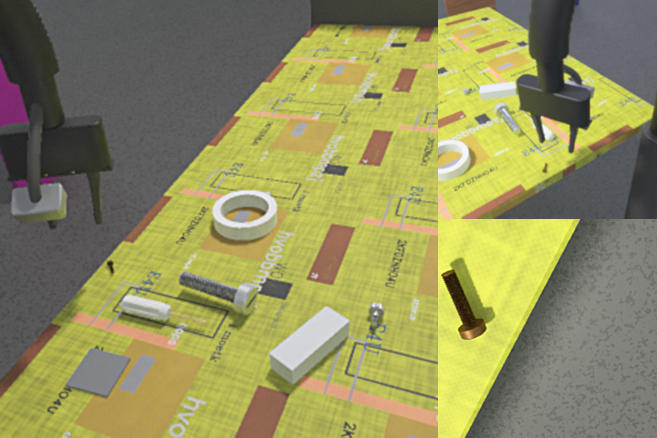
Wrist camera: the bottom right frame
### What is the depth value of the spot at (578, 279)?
37 inches.

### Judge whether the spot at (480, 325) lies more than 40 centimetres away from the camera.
No.

